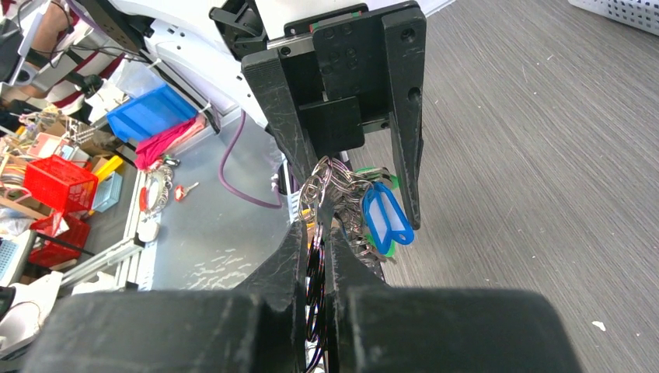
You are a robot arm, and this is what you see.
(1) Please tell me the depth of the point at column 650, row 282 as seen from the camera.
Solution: 31.8 cm
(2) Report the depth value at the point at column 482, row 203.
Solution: 43.2 cm
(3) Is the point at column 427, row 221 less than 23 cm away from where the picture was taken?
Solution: no
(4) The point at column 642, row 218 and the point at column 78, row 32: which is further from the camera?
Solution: the point at column 78, row 32
